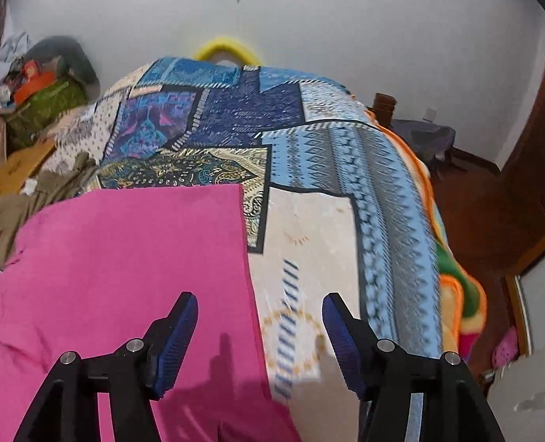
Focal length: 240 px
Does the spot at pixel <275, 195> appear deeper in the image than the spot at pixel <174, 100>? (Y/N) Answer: N
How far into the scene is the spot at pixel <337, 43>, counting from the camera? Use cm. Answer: Relative to the camera, the spot at pixel <337, 43> sits at a depth of 98.2 cm.
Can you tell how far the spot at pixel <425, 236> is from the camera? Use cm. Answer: The spot at pixel <425, 236> appears at a camera distance of 21.5 cm.
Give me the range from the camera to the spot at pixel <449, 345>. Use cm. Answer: By my estimate, the spot at pixel <449, 345> is 16.5 cm from the camera.
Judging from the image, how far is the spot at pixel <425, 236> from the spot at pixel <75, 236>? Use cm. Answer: The real-world distance between the spot at pixel <425, 236> and the spot at pixel <75, 236> is approximately 34.8 cm.
